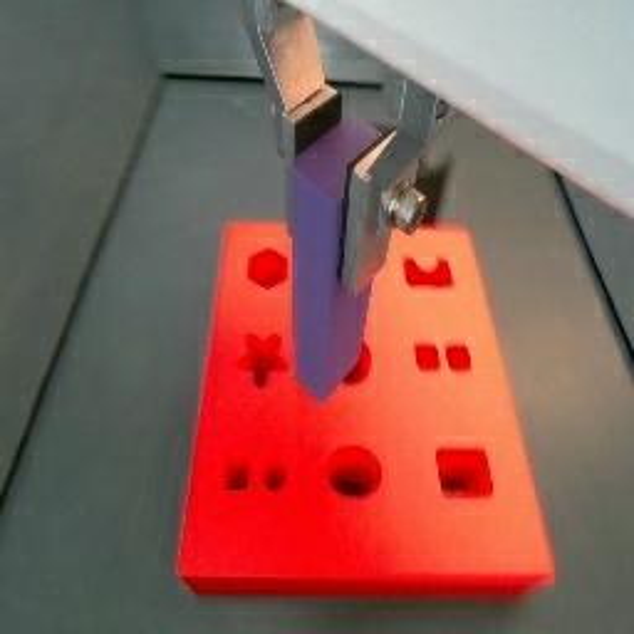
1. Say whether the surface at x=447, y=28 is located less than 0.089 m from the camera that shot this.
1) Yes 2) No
1) Yes
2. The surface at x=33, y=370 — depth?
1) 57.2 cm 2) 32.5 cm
2) 32.5 cm
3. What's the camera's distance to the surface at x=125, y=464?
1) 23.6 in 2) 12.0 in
2) 12.0 in
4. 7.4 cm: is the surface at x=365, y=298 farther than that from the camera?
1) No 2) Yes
2) Yes
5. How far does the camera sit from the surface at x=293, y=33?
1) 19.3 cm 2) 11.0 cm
2) 11.0 cm
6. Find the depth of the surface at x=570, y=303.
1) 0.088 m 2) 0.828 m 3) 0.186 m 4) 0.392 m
4) 0.392 m
